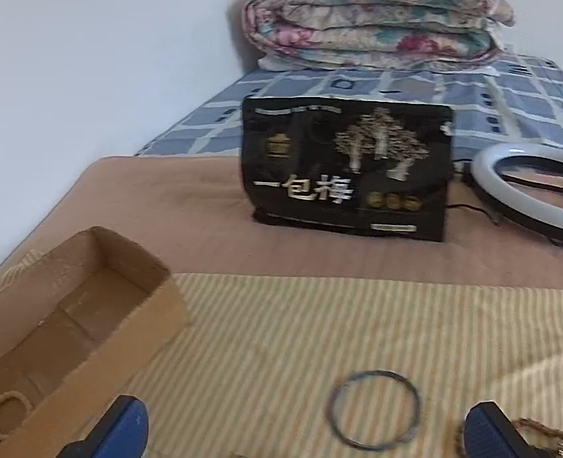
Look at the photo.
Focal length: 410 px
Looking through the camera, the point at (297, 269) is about 43 cm away.
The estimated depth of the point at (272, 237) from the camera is 48 cm.
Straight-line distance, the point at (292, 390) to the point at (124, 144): 68 cm.
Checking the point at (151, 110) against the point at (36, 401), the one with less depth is the point at (36, 401).
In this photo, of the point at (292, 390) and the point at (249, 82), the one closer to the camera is the point at (292, 390).
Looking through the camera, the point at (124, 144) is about 81 cm away.
